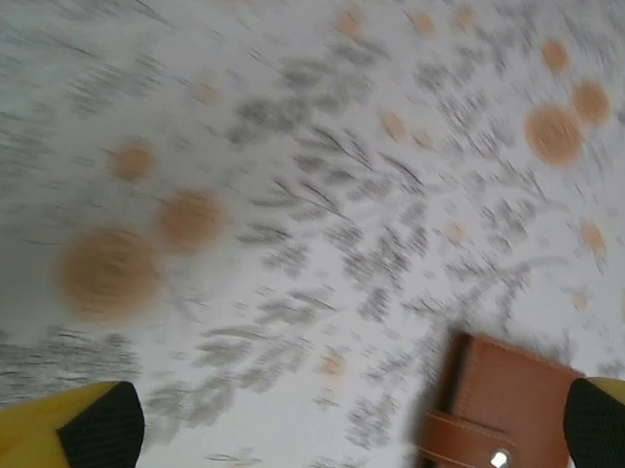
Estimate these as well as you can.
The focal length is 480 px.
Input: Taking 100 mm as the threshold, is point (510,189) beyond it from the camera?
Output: yes
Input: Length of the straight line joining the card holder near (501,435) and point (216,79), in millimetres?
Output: About 223 mm.
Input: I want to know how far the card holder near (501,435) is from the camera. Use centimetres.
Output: Looks like 22.2 cm.
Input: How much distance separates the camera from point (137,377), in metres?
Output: Approximately 0.215 m.
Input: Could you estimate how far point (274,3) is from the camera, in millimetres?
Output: 258 mm.
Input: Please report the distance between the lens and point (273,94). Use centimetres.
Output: Roughly 24.9 cm.
